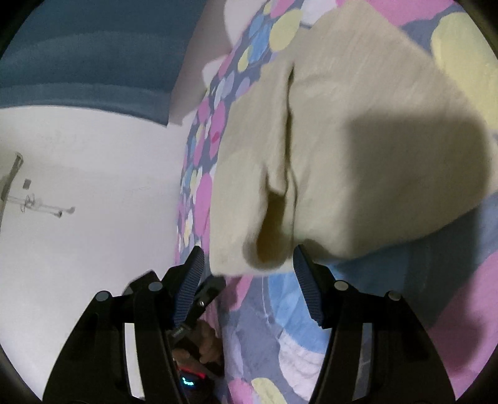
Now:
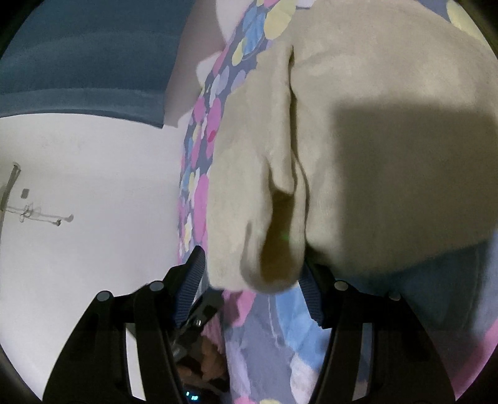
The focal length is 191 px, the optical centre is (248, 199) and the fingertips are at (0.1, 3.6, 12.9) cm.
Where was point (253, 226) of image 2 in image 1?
[250, 221]
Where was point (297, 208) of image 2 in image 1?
[287, 206]
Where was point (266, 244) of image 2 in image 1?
[261, 234]
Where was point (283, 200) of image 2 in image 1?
[277, 200]
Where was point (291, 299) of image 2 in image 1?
[281, 281]
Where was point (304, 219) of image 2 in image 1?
[292, 215]
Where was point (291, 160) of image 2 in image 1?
[284, 167]
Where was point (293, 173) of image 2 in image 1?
[285, 177]
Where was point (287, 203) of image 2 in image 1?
[280, 202]
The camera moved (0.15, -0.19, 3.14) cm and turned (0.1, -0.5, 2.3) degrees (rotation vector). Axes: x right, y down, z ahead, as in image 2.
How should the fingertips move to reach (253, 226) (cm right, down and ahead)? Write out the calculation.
Same point in image 1: (250, 221)
Lens distortion: small
Without the rotation = (250, 221) rotated by (-0.1, 0.5, -2.3) degrees = (253, 221)
Parallax in y = 221 - 226 = -5 px, too small to triangulate
Depth ≈ 12.6 cm
Right of the camera = (x - centre x) * depth / focal length = (253 - 248) * 12.6 / 191 = 0.3 cm
Down from the camera = (y - centre y) * depth / focal length = (226 - 199) * 12.6 / 191 = 1.8 cm
Offset = (right, down, depth) - fingertips = (0.3, 1.8, 12.6) - (0.1, 3.6, 12.9) = (0.2, -1.8, -0.3) cm
Between the fingers? no
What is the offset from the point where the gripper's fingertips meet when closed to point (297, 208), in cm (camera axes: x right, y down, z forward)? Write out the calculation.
Same point in image 1: (287, 206)
Lens distortion: small
Without the rotation = (287, 206) rotated by (-0.1, 0.5, -2.3) degrees = (289, 205)
Parallax in x = 289 - 297 = -8 px, too small to triangulate
Depth ≈ 11.3 cm
Right of the camera = (x - centre x) * depth / focal length = (297 - 248) * 11.3 / 191 = 2.9 cm
Down from the camera = (y - centre y) * depth / focal length = (208 - 199) * 11.3 / 191 = 0.5 cm
Offset = (right, down, depth) - fingertips = (2.9, 0.5, 11.3) - (0.1, 3.6, 12.9) = (2.8, -3.1, -1.6) cm
Between the fingers? no
